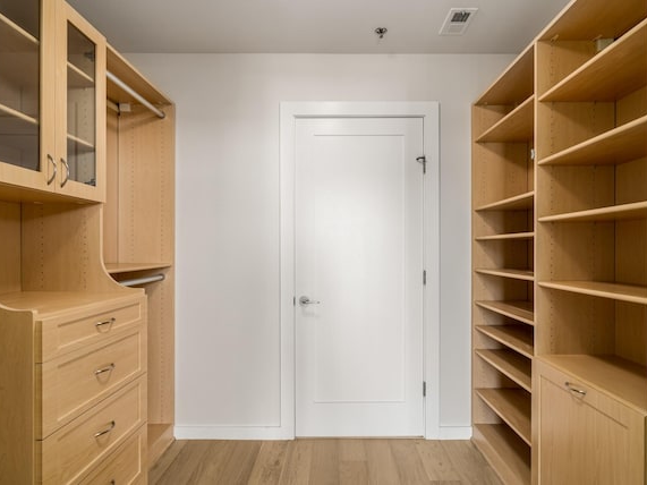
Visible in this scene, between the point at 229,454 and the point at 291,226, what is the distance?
1.51m

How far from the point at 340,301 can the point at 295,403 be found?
2.48 feet

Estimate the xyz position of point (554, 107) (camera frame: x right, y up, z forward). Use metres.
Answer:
(1.09, 0.64, 1.85)

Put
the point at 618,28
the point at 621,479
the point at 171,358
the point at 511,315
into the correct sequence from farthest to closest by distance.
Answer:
the point at 171,358, the point at 511,315, the point at 618,28, the point at 621,479

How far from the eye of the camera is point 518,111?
2075mm

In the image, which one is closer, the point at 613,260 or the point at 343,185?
the point at 613,260

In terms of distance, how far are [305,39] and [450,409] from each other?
2624mm

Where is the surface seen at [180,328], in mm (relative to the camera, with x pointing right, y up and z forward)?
(-974, -584, 2740)

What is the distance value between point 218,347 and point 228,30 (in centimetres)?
203

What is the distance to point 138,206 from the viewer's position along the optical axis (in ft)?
8.96

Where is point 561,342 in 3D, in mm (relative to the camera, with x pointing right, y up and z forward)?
(1122, -473, 1846)

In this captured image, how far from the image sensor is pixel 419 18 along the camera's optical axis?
229cm

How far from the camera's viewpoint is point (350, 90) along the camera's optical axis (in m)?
2.72

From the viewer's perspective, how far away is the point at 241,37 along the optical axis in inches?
99.3

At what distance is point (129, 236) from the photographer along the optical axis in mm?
2730

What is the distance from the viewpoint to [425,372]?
8.80 feet

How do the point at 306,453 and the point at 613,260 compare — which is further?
the point at 306,453

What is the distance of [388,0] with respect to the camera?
212cm

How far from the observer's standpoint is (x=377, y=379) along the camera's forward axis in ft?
8.87

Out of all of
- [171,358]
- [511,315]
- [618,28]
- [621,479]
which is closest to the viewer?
[621,479]

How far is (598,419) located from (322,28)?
239 cm

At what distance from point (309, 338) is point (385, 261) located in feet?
2.43

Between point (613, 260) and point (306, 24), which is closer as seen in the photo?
point (613, 260)
